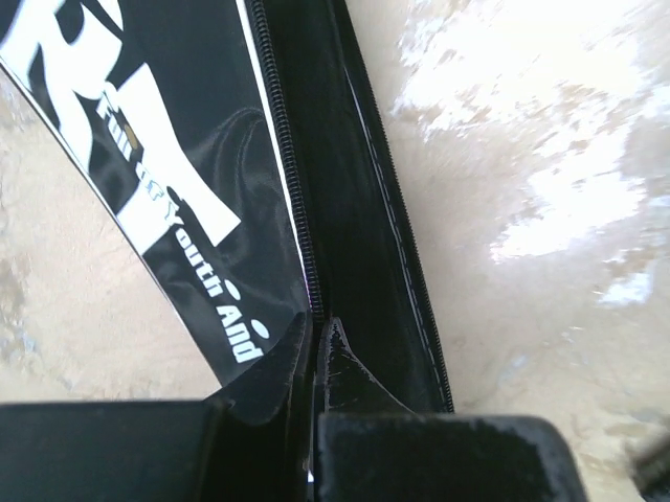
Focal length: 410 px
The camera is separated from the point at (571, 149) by 18.4 centimeters.
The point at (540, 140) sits 18.6 centimeters from the camera.
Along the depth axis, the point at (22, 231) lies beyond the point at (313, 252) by 14.7 centimeters.
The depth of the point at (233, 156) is 20.5 centimeters.
